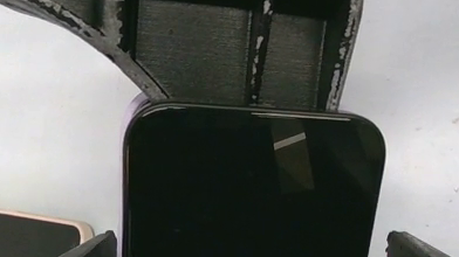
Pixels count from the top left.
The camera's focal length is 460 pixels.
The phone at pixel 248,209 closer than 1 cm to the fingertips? no
